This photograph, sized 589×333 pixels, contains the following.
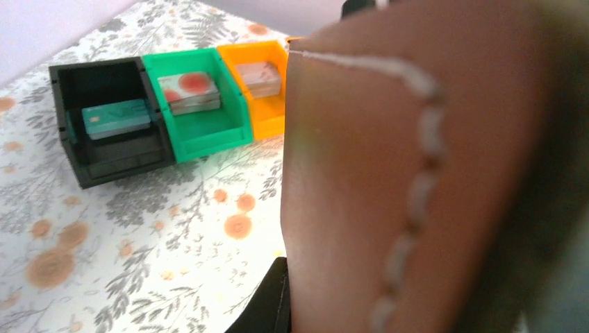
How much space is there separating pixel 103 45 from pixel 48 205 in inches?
13.72

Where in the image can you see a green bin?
(209, 135)

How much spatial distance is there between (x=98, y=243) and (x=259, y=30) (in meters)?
0.567

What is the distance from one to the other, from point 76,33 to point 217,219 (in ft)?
1.556

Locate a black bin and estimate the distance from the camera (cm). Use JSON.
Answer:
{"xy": [70, 91], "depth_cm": 43.7}

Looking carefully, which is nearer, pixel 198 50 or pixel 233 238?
pixel 233 238

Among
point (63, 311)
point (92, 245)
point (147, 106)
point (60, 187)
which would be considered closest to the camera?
point (63, 311)

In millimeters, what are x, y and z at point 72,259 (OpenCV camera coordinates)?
(-268, 112, 357)

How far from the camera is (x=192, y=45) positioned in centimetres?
63.2

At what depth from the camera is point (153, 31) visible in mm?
634

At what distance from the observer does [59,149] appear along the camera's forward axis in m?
0.435

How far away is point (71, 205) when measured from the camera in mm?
392

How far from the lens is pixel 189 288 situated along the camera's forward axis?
365mm

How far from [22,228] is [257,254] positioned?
28.9cm

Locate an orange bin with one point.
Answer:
(267,118)

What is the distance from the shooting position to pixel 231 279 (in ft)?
1.249

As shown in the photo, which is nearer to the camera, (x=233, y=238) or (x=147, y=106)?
(x=233, y=238)

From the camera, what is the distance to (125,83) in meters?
0.477

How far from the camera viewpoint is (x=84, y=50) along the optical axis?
0.558m

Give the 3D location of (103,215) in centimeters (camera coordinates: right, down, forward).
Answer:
(-25.3, 6.6, 39.3)
